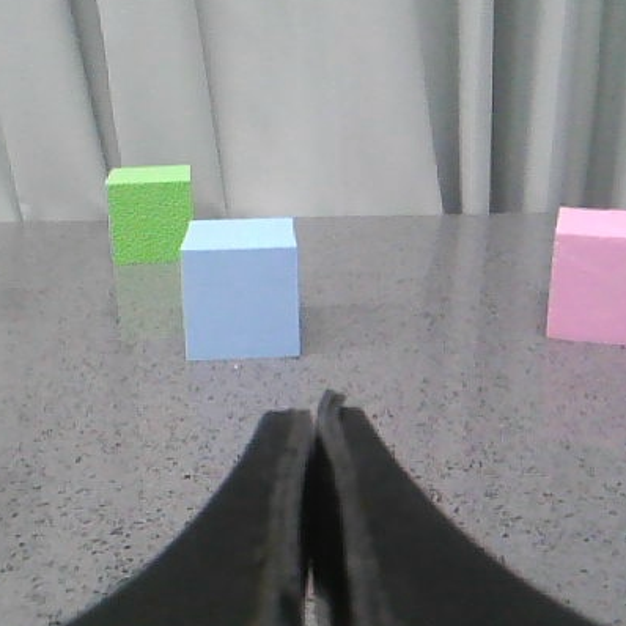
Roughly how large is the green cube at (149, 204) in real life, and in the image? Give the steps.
Actual size ≈ 7.1 cm
Endpoints: (148, 167), (153, 262)
Apparent size = sqrt((153 - 148)^2 + (262 - 167)^2) = 95 px
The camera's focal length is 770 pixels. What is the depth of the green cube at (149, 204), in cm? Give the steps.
Distance = focal length * actual size / apparent size = 770 * 7.1 / 95 = 57.5 cm
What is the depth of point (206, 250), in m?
0.388
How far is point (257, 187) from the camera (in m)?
0.702
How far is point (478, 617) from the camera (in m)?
0.064
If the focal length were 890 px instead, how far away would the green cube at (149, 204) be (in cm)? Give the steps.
Distance = focal length * actual size / apparent size = 890 * 7.1 / 95 = 66.5 cm
